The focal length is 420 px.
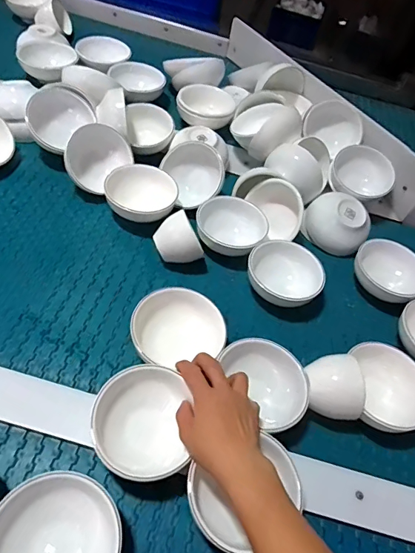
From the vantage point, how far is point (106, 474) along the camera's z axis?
442 mm

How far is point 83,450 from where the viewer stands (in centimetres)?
45.2

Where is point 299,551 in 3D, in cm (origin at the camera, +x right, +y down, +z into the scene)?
(7.1, 21.5, 32.6)

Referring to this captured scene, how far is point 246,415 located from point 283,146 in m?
0.496

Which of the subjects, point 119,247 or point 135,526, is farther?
point 119,247

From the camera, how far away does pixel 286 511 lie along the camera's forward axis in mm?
353

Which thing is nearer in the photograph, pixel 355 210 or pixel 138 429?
pixel 138 429

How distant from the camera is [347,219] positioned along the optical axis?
0.697 meters

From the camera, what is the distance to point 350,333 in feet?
2.002

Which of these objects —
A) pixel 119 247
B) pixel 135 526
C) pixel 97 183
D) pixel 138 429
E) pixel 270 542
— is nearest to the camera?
pixel 270 542

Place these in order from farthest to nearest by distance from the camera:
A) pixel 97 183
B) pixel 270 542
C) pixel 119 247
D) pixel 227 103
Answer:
pixel 227 103 → pixel 97 183 → pixel 119 247 → pixel 270 542

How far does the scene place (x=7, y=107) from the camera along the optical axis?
744 millimetres

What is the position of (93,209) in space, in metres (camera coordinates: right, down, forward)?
(-0.186, -0.110, 0.684)

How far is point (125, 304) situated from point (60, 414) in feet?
0.556

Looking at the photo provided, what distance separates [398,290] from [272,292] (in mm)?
215

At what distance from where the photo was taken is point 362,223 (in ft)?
2.267

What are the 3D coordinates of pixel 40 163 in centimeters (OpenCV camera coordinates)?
(-29.0, -19.6, 72.4)

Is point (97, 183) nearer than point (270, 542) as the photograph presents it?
No

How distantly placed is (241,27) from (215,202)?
0.590 m

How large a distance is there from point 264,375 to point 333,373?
0.082 metres

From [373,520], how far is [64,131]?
0.727m

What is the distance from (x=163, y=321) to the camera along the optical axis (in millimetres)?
542

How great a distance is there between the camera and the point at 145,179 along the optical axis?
67.2 cm
